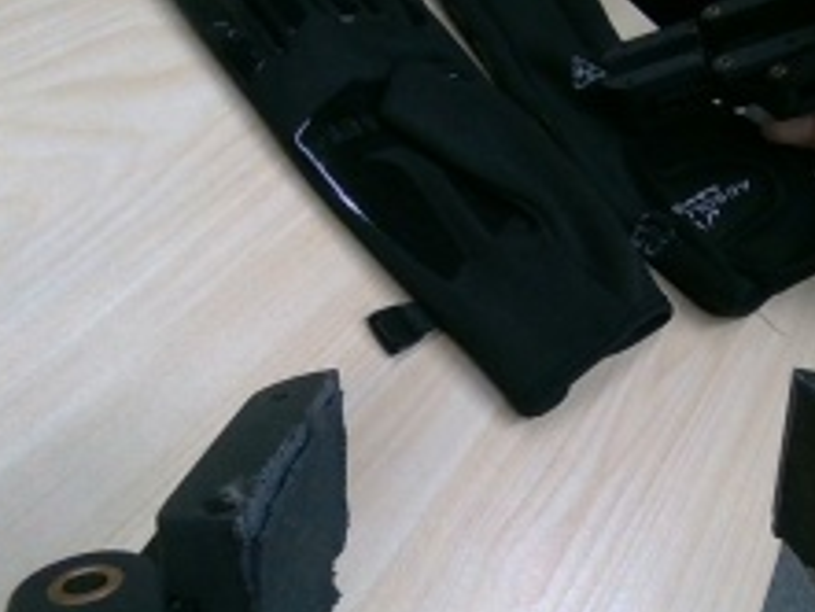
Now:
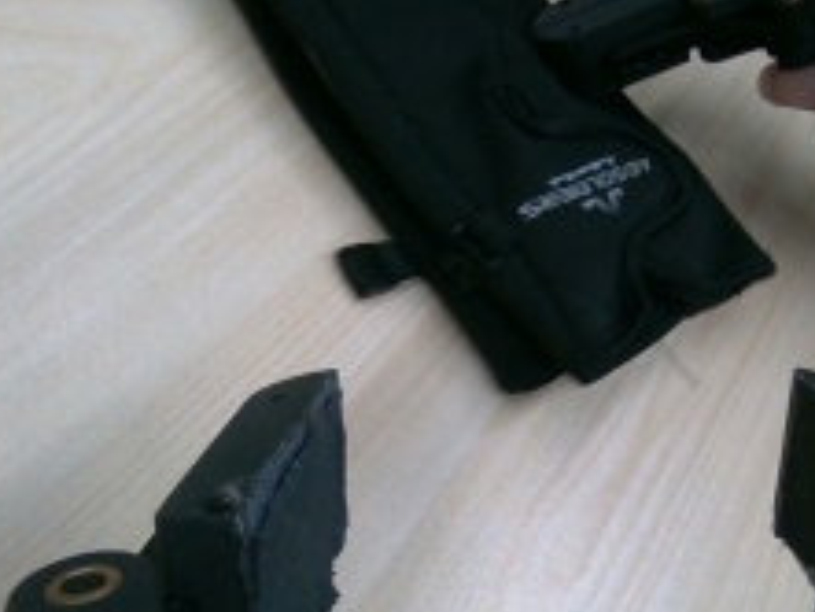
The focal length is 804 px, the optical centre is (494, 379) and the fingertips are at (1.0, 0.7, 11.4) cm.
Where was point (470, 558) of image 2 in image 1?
[444, 580]
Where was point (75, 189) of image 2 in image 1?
[102, 264]
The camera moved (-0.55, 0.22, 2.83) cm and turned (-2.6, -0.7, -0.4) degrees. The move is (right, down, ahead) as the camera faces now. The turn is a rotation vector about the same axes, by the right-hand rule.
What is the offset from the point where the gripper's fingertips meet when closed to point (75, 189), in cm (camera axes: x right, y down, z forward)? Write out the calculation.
In image 1: (102, 264)
Lens distortion: small
Without the rotation = (102, 264) rotated by (2.6, 0.7, 0.4) degrees = (112, 225)
Parallax in x = 112 - 75 = 37 px
Pixels from centre = 112 - 494 = -382 px
Depth = (focal length × move right - pixels from centre × move ahead) / parallax = (804 × (-0.55) - (-382) × 2.83) / 37 = (-442.2 - (-1081.06)) / 37 = 638.86 / 37 = 17.3 cm
Right of the camera = (x - centre x) × depth / focal length = (75 - 494) × 17.3 / 804 = -9.0 cm
Down from the camera = (y - centre y) × depth / focal length = (189 - 379) × 17.3 / 804 = -4.1 cm
From the fingertips = (right, down, depth) - fingertips = (-9.0, -4.1, 17.3) - (1.0, 0.7, 11.4) = (-10.0, -4.8, 5.9) cm
Would the fingertips close on that exact spot? no
